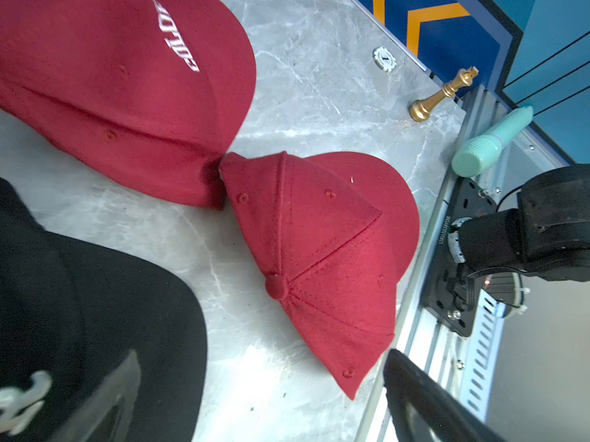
Seen from the reverse side of a transparent slide of this photo, which side of the teal handle is the black cap at 47,311 on: right or left?
Answer:
Right
From the camera's view, the white chip at 384,58 is not on which side of the teal handle: left or right?
Answer:
Right
Told to pick the object farther left in the photo, which should the robot choose: the white chip at 384,58 or the black cap at 47,311?
Answer:
The black cap
